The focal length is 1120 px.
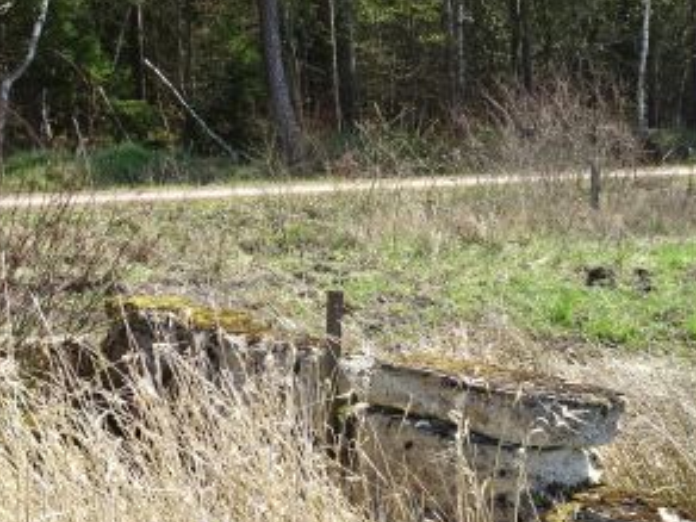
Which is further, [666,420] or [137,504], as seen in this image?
[666,420]

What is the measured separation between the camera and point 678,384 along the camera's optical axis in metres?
5.12

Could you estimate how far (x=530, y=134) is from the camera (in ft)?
52.1

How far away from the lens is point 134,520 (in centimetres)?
296

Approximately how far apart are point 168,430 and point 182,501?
0.31m

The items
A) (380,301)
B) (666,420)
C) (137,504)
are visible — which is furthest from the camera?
(380,301)

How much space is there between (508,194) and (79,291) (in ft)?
28.5

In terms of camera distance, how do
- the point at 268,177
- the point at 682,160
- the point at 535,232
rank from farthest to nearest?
the point at 682,160 → the point at 268,177 → the point at 535,232

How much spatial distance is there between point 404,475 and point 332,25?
2489 centimetres

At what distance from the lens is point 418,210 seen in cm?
1297

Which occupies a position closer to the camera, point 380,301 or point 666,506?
point 666,506

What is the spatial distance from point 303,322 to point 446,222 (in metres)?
5.12

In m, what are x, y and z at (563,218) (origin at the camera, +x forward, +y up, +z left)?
(13.41, 0.50, -2.57)

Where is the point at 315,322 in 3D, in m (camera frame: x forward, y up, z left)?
(8.09, -0.45, 0.23)

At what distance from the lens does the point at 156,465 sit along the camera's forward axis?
11.9 feet

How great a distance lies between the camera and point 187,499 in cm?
288

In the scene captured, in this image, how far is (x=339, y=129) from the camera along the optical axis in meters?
25.1

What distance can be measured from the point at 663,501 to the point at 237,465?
1.40 meters

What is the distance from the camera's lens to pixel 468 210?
13.4 m

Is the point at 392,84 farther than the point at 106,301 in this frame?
Yes

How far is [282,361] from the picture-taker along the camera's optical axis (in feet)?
13.7

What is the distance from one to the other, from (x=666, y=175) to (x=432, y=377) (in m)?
14.4

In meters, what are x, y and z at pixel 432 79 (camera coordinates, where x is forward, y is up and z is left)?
(35.02, 5.52, -2.61)
